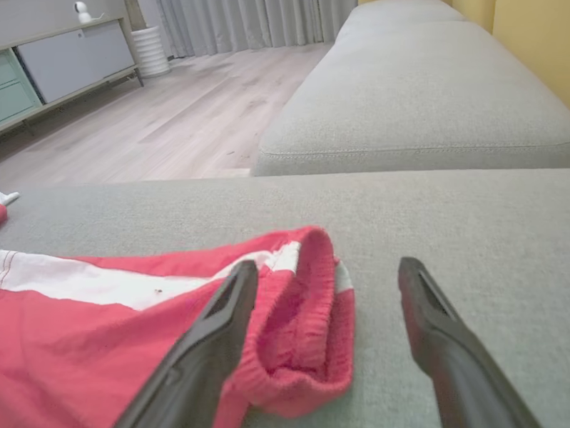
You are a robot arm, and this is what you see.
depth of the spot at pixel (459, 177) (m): 0.37
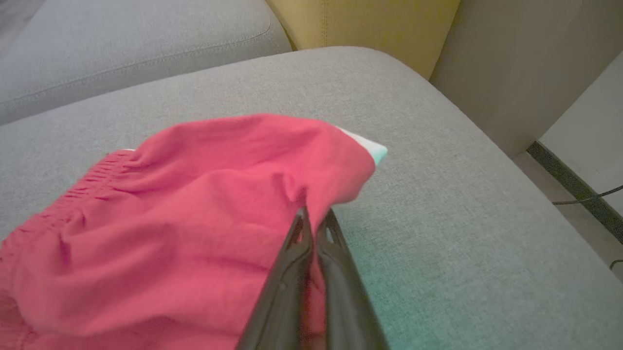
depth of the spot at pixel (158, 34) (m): 0.40
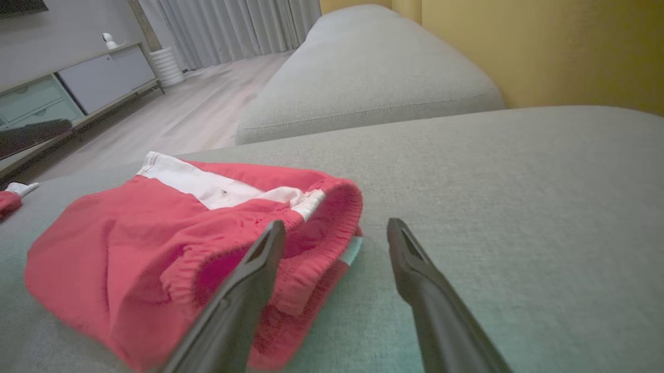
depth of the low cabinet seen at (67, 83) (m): 1.68
